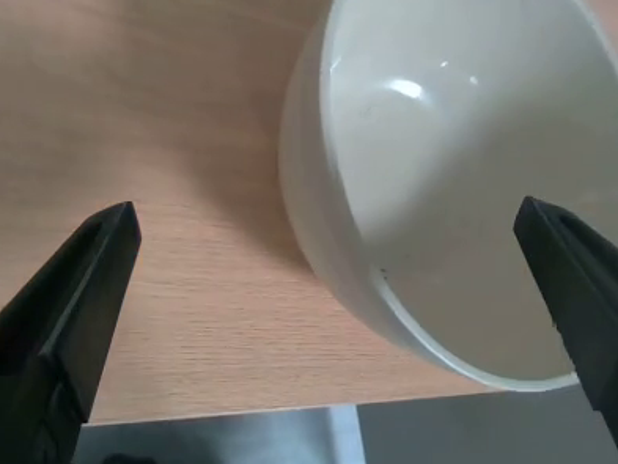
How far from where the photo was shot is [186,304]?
148mm

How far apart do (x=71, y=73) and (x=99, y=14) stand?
21mm

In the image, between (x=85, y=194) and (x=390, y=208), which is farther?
(x=390, y=208)

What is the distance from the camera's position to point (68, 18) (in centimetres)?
14.3

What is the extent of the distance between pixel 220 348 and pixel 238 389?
0.01m

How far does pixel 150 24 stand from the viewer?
156 millimetres

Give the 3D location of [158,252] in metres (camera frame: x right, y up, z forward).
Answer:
(-0.043, -0.006, 0.146)

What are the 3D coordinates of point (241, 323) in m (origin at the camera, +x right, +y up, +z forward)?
(-0.021, -0.028, 0.156)

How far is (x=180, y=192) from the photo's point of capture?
152 mm

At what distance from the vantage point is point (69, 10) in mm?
144

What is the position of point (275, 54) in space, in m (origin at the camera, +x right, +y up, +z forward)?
(-0.012, 0.061, 0.177)

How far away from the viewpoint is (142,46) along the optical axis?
154mm

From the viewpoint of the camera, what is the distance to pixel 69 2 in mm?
144

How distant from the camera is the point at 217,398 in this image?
14.8 cm

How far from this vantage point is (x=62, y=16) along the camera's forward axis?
14.3cm

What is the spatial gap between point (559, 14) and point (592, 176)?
5.4cm

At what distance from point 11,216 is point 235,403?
0.08 m

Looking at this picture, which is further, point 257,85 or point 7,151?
point 257,85

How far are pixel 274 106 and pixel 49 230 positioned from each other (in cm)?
8.2
